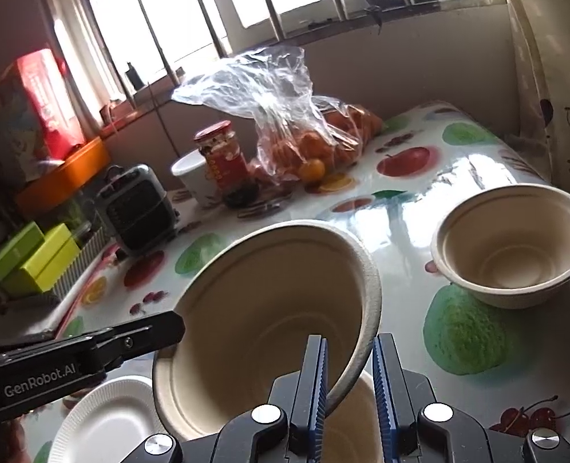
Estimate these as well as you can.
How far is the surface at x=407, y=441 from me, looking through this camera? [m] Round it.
0.07 meters

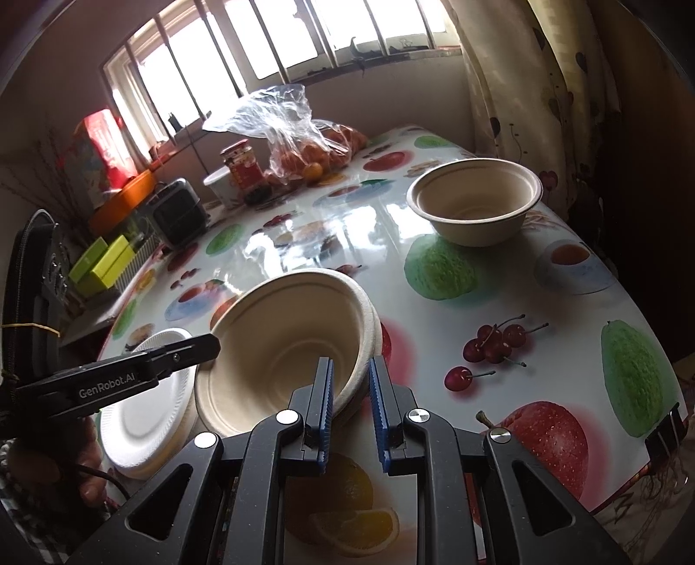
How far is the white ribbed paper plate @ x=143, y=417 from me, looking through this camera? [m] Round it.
0.21 meters

